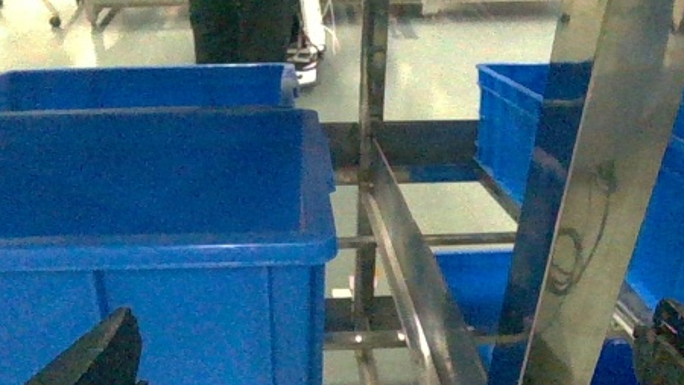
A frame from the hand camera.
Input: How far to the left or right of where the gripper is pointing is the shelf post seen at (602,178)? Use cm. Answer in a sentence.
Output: Lining my fingers up with the shelf post seen at (602,178) takes a sideways move of 9.4 centimetres right.
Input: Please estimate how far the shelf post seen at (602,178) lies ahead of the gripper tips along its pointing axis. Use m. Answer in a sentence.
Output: For the fingertips to be even with the shelf post seen at (602,178), the arm must advance 0.132 metres.
